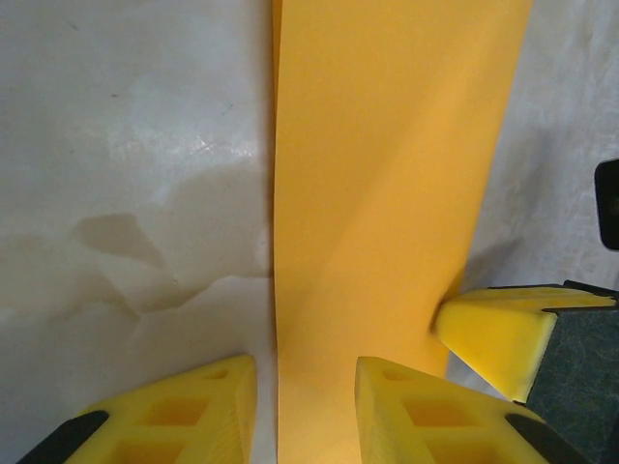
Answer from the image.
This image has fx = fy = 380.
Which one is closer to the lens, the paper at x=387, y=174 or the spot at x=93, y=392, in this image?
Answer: the spot at x=93, y=392
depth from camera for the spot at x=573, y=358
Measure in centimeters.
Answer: approx. 12.6 centimeters
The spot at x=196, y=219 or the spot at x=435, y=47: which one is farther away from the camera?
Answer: the spot at x=435, y=47
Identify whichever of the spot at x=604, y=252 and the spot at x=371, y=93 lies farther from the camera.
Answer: the spot at x=604, y=252
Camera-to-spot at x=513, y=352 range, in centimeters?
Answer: approx. 13.0 centimeters
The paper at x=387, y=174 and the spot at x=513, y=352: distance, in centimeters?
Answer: approx. 7.8 centimeters
